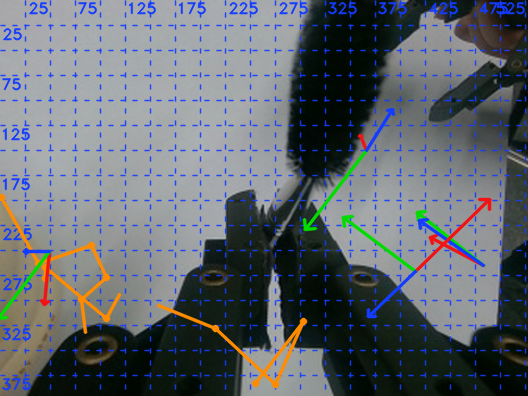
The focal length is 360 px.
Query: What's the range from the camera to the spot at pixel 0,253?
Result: 4.9 inches.
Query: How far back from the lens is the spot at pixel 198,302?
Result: The camera is 2.6 inches from the spot at pixel 198,302.
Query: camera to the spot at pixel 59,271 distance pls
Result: The spot at pixel 59,271 sits about 8.2 inches away.
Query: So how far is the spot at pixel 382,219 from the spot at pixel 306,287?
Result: It comes to 8.7 inches.
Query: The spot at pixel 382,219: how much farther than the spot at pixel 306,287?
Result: Looks like 8.1 inches.
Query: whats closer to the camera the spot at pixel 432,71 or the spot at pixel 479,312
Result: The spot at pixel 479,312 sits closer.
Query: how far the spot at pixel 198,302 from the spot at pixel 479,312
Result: That's roughly 10.5 inches.
